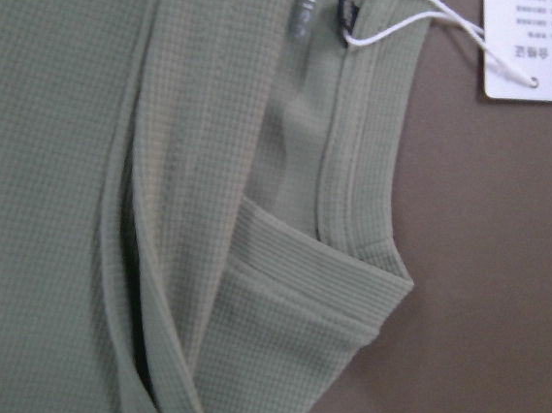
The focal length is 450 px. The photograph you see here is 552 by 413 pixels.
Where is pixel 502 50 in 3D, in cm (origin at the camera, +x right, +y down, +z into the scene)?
(8.1, -5.6, 16.3)

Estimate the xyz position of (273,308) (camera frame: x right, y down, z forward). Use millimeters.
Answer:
(-1, 34, 147)

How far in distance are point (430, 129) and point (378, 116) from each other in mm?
21

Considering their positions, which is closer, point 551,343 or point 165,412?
point 165,412

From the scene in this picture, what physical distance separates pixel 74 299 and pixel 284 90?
0.094 metres

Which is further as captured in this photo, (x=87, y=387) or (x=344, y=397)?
(x=344, y=397)

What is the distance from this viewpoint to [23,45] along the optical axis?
0.428ft

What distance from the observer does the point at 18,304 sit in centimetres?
13.4

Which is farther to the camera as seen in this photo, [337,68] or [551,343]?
[551,343]

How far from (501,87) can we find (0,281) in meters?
0.179

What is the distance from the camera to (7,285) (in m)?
0.133

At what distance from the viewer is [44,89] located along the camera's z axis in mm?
133

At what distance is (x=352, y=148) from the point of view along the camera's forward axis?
152 mm

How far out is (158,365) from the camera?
0.132m

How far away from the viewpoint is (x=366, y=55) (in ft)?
0.499

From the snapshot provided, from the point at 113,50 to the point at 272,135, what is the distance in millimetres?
55

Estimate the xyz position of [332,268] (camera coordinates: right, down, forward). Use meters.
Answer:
(0.019, 0.020, 0.150)

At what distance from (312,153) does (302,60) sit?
0.031 meters

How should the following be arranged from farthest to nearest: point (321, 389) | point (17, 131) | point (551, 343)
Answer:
point (551, 343) → point (321, 389) → point (17, 131)

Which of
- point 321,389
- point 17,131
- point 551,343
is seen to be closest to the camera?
point 17,131

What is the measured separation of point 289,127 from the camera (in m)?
0.148

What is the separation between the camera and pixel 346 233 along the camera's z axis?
0.154 metres

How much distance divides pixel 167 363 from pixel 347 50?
114 millimetres
